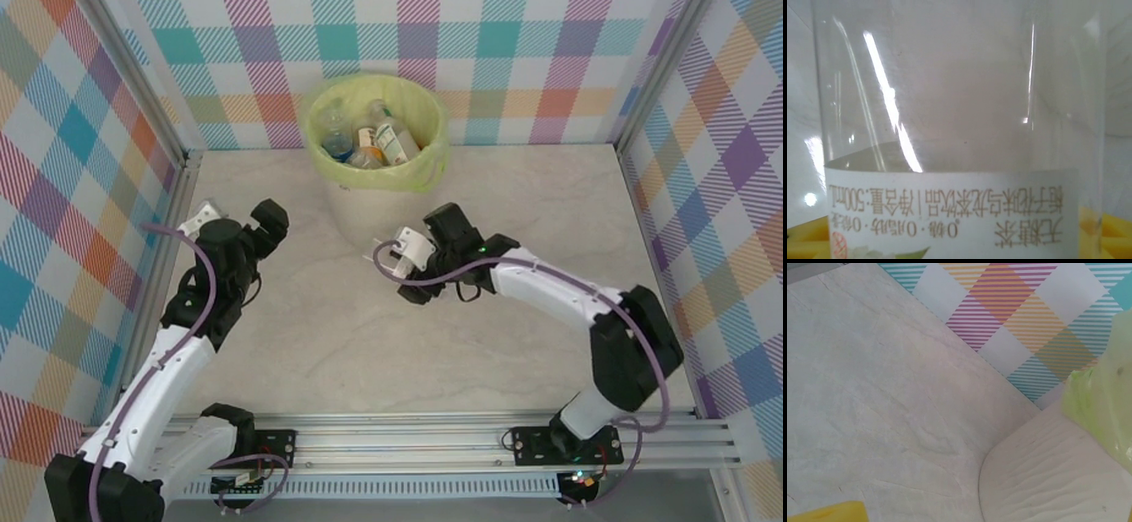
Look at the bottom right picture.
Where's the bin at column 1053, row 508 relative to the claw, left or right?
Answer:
Going by the photo, right.
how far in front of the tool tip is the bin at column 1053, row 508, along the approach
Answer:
Approx. 14.2 centimeters.
